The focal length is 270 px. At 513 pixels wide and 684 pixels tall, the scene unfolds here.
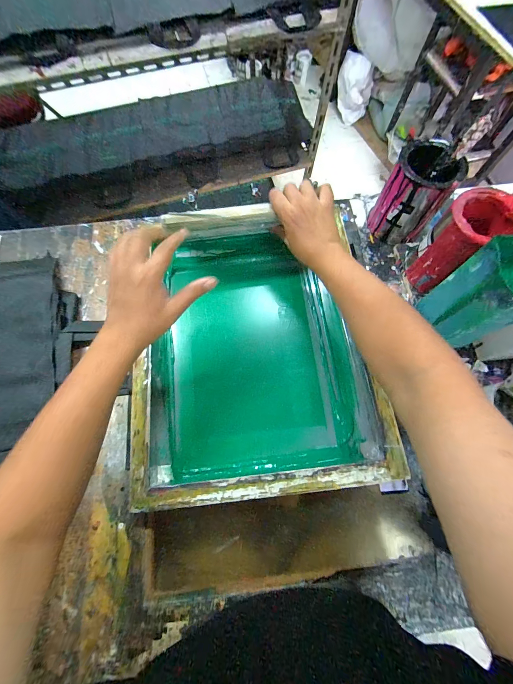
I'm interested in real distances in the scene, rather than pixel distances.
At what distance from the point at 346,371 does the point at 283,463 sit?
187mm

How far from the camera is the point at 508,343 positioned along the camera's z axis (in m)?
0.400

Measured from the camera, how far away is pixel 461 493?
198 millimetres

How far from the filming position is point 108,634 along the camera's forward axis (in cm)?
36.8

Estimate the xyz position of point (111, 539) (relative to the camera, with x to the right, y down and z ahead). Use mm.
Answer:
(-214, 292, 404)

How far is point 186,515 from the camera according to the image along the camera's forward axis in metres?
0.425

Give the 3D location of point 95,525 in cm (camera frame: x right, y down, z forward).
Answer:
(-24.2, 27.5, 41.0)

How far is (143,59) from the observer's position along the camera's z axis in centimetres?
77.1

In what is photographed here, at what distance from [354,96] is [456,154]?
6.348ft

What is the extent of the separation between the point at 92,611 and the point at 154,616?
8.7 centimetres

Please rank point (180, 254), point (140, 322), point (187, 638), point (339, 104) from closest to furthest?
point (140, 322) < point (187, 638) < point (180, 254) < point (339, 104)

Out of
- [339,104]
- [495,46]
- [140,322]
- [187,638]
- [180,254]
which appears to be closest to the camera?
[140,322]

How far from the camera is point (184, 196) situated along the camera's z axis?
111.9 cm

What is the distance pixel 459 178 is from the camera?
448 millimetres

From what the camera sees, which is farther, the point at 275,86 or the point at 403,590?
the point at 275,86

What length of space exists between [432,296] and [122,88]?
2343 mm

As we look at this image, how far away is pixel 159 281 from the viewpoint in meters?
0.329

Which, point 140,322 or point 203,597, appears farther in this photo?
point 203,597

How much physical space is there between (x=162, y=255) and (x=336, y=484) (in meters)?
0.386

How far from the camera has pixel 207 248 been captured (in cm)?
56.3

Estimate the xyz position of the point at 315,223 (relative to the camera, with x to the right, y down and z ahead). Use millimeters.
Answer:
(87, -177, 408)

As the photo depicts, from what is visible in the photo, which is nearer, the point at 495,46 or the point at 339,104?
the point at 495,46

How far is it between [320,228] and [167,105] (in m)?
1.391
